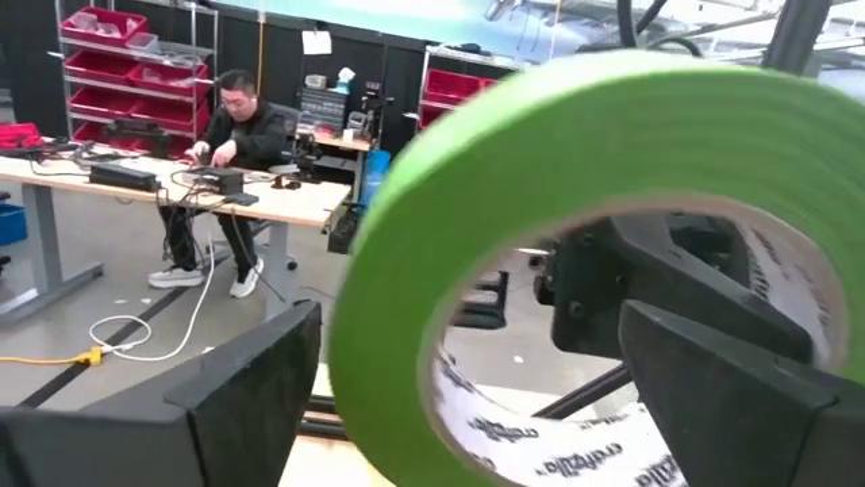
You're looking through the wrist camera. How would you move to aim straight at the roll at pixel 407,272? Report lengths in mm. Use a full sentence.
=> Relative to where the gripper currently aims, the roll at pixel 407,272 lies 15mm to the left and 25mm up.
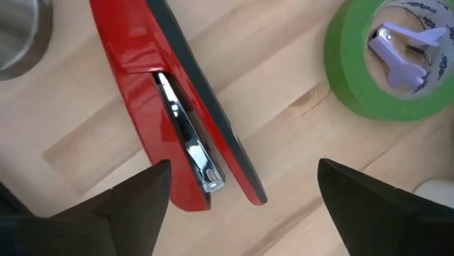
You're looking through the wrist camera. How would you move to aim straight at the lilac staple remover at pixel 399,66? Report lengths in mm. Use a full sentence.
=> Relative to where the gripper currently aims, the lilac staple remover at pixel 399,66 lies 133mm to the right and 39mm up.
